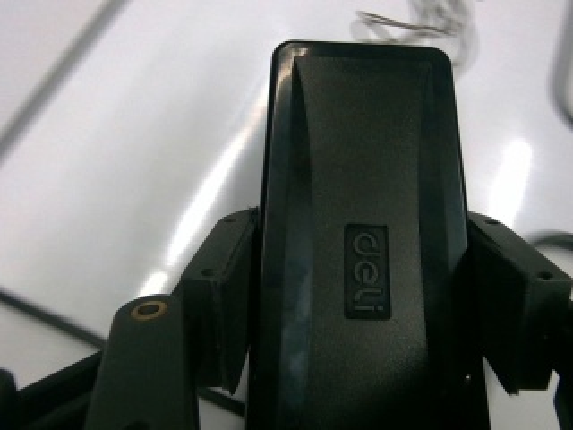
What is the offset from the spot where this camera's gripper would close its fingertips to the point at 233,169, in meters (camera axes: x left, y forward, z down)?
(0.037, 0.015, -0.022)

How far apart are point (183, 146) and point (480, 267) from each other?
0.318ft

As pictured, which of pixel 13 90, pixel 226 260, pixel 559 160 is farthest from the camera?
pixel 13 90

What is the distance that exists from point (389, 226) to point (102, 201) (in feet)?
0.298

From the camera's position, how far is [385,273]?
7.7 centimetres

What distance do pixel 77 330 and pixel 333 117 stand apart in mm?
92

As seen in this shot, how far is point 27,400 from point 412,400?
6.1 cm

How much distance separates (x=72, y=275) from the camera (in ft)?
0.391

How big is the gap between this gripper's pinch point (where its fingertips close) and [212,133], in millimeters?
59

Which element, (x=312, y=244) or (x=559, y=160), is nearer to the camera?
(x=312, y=244)

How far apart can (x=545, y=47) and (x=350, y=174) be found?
11.4cm

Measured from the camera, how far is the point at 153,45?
0.144 meters

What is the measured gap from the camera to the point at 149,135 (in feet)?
0.433

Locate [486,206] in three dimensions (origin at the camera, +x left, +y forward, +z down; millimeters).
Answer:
(-64, 119, -3)

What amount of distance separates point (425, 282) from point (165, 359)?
50 millimetres

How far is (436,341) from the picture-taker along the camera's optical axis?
7.2 cm

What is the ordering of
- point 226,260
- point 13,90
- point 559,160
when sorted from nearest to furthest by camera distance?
1. point 226,260
2. point 559,160
3. point 13,90

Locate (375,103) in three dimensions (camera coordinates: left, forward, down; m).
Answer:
(-0.021, 0.089, -0.026)

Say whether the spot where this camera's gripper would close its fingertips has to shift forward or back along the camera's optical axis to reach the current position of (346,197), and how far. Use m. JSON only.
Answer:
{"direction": "back", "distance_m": 0.030}

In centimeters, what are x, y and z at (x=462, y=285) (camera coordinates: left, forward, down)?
(-3.6, 7.6, 1.4)

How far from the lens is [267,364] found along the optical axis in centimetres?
7.2

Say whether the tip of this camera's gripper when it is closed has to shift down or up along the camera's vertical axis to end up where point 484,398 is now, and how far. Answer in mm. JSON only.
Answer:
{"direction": "down", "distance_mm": 27}

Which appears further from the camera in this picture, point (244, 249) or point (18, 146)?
point (18, 146)

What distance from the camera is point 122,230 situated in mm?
122

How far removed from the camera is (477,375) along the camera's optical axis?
70 mm

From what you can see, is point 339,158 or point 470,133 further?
point 470,133

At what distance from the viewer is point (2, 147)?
0.441 ft
